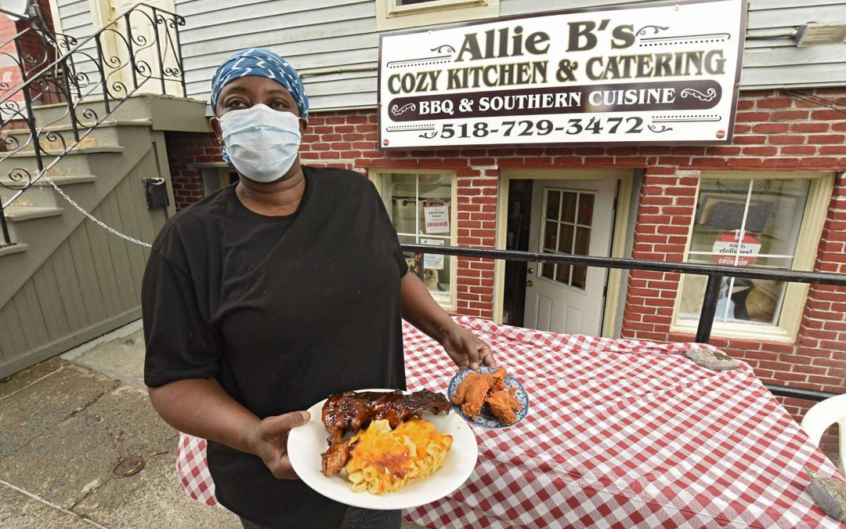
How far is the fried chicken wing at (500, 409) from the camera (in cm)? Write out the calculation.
Endpoints: (506, 389), (506, 425)
True size: about 12.0 cm
Size in pixels = 425 - 389 = 36 px
Focal length: about 400 px
Depth = focal length * true size / size in pixels = 400 * 12.0 / 36 = 133.3 cm
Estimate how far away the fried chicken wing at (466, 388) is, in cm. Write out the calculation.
Endpoints: (474, 370), (455, 405)
True size: about 13.3 cm
Size in pixels = sqrt((474 - 455)^2 + (405 - 370)^2) = 40 px
Depth = focal length * true size / size in pixels = 400 * 13.3 / 40 = 133.0 cm
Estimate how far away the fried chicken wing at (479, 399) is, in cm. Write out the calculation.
Endpoints: (486, 373), (466, 417)
True size: about 15.8 cm
Size in pixels = sqrt((486 - 466)^2 + (417 - 373)^2) = 48 px
Depth = focal length * true size / size in pixels = 400 * 15.8 / 48 = 131.7 cm
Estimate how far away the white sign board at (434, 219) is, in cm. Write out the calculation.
Endpoints: (435, 202), (435, 234)
True size: about 34.7 cm
Size in pixels = 234 - 202 = 32 px
Depth = focal length * true size / size in pixels = 400 * 34.7 / 32 = 433.8 cm
